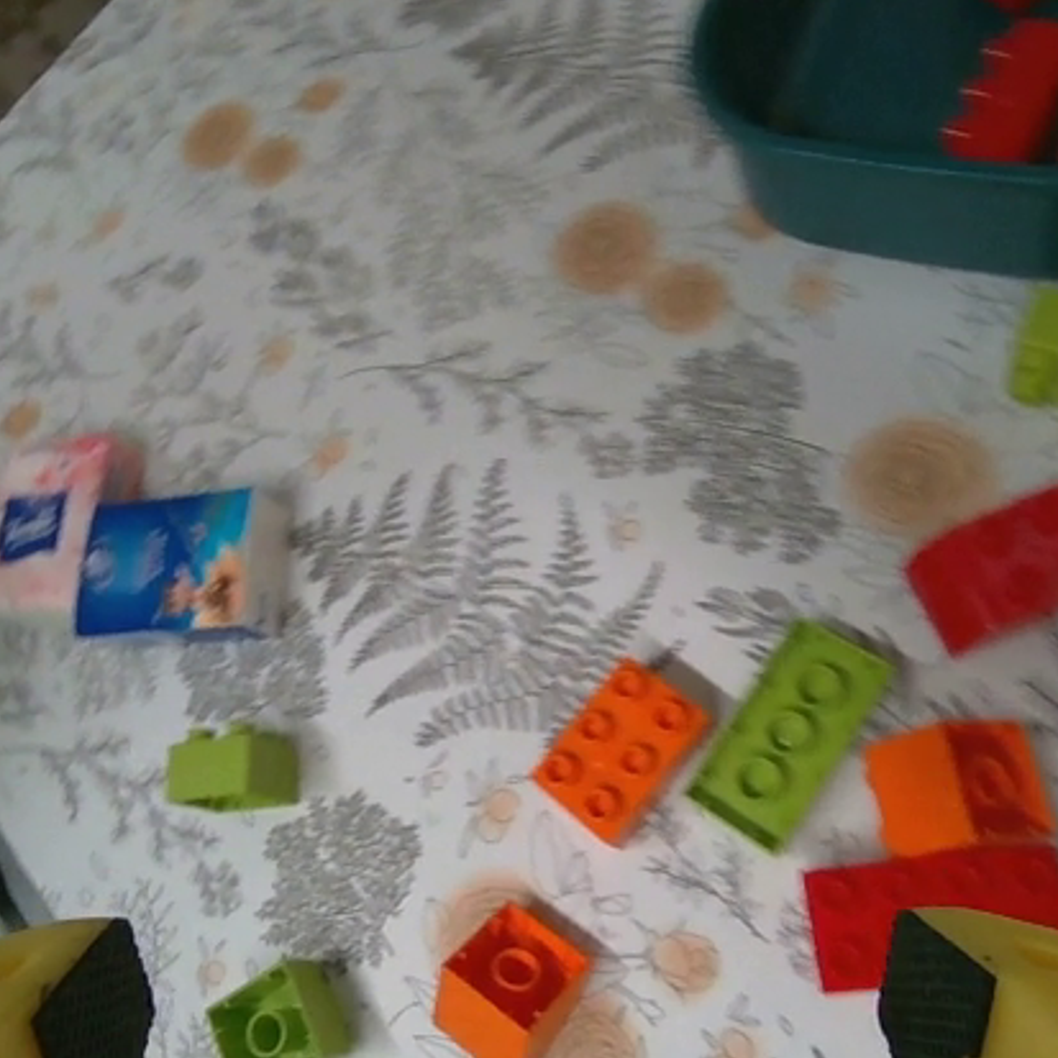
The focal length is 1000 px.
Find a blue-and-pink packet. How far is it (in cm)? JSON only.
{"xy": [139, 562], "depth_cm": 36.7}
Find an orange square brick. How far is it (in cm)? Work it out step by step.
Location: (626, 749)
Endpoints: (574, 813), (667, 688)
Span in pixels = √((667 − 574)² + (813 − 688)²) = 156 px
Real span ≈ 4.5 cm
Distance from the camera = focal length × real span / span in pixels = 1000 × 4.5 / 156 = 28.8 cm
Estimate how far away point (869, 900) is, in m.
0.26
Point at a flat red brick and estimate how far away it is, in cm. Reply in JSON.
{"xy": [862, 918], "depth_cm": 25.8}
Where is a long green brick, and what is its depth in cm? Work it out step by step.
Location: (792, 718)
Endpoints: (730, 827), (851, 639)
Span in pixels = √((851 − 730)² + (827 − 639)²) = 224 px
Real span ≈ 6.4 cm
Distance from the camera = focal length × real span / span in pixels = 1000 × 6.4 / 224 = 28.6 cm
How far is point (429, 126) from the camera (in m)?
0.43
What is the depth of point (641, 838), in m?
0.30
